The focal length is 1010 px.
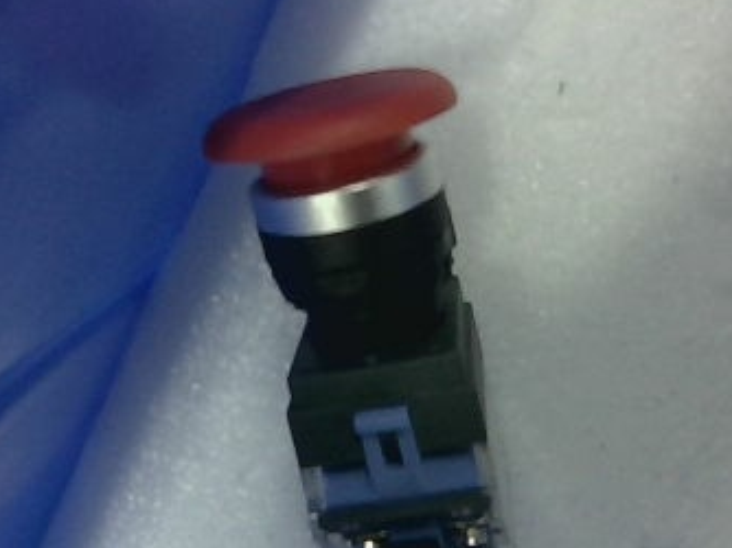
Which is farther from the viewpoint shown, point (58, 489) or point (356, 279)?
point (58, 489)

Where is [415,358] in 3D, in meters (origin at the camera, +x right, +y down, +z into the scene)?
(0.007, 0.012, 0.150)

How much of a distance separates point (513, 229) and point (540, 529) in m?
0.058

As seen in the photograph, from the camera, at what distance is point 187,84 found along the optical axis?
148mm

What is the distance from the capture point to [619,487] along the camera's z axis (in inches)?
7.48

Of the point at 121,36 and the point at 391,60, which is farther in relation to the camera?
the point at 391,60

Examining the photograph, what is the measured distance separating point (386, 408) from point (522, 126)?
0.186 feet

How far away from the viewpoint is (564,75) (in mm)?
173

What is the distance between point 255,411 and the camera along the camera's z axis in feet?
0.633

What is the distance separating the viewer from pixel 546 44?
0.563 ft

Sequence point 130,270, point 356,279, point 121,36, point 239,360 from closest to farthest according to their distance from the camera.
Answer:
point 121,36
point 356,279
point 130,270
point 239,360

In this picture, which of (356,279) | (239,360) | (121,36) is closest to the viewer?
(121,36)

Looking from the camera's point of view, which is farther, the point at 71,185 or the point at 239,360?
the point at 239,360

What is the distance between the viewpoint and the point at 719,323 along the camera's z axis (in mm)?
181

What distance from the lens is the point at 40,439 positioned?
0.538 ft

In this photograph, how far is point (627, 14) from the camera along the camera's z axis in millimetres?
169

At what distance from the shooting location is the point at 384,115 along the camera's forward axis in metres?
0.142

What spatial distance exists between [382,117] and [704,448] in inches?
3.60

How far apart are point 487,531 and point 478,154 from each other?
63 millimetres

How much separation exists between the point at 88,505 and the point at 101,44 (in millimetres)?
121

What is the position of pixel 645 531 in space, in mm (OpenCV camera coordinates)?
(52, 48, 192)

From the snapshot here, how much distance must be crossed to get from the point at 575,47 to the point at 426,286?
0.168 ft

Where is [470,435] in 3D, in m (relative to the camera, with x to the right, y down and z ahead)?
(0.015, 0.024, 0.152)
